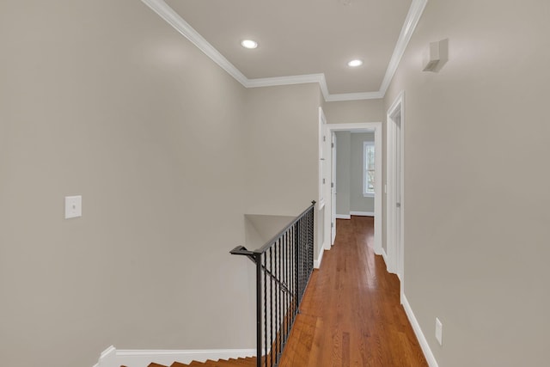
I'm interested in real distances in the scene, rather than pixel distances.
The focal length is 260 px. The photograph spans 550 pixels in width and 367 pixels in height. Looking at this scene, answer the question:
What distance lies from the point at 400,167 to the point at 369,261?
5.16ft

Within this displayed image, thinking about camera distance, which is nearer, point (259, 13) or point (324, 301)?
point (259, 13)

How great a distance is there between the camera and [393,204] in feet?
11.3

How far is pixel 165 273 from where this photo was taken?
2.23m

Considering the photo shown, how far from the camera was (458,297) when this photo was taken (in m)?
1.37

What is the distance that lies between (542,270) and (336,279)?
2692 mm

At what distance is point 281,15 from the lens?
2184mm

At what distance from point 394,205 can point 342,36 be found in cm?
209

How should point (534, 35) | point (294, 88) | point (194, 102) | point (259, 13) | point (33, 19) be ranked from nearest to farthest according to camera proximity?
point (534, 35)
point (33, 19)
point (259, 13)
point (194, 102)
point (294, 88)

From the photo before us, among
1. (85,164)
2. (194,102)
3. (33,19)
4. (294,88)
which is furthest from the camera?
(294,88)

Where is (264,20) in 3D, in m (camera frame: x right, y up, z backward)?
(-0.09, 1.40, -2.26)

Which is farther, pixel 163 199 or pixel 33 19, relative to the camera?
pixel 163 199

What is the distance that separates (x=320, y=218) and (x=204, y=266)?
1.90m

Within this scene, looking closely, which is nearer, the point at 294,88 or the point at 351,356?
the point at 351,356

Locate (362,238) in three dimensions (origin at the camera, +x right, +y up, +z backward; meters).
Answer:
(1.82, -1.14, -5.50)

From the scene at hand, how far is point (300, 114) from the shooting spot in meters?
3.64

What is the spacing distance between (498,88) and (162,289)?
247cm

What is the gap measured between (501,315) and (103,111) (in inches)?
87.8

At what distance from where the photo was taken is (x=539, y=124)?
810 millimetres

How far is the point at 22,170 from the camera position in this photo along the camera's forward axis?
4.05 feet

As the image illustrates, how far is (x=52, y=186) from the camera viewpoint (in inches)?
53.7

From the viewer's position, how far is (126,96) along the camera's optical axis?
1.79m

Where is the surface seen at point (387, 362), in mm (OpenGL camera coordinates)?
(793, -1264, -1868)
